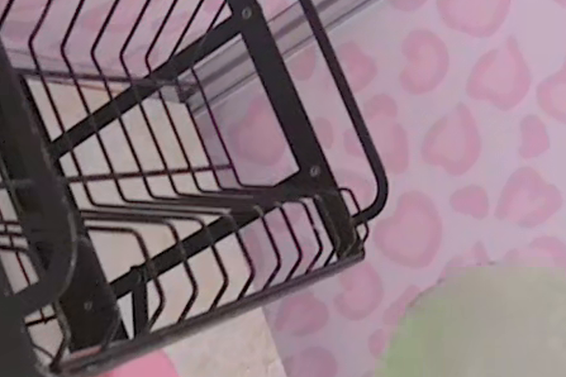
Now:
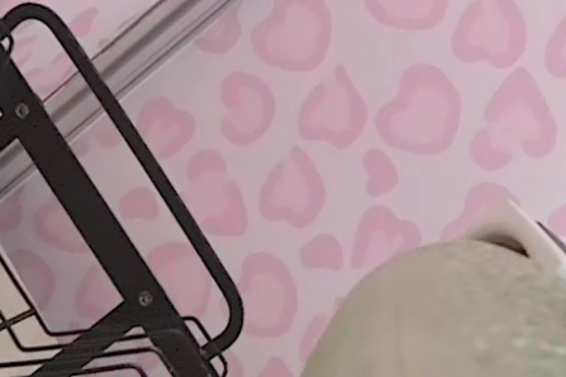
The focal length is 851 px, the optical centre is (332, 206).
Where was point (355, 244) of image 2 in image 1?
[501, 198]
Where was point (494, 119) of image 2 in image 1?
out of view
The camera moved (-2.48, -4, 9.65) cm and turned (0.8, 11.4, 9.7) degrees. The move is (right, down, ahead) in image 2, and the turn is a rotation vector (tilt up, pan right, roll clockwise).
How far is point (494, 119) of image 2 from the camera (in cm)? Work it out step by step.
Same point in image 1: out of view, so can't triangulate
Estimated depth ≈ 70.9 cm
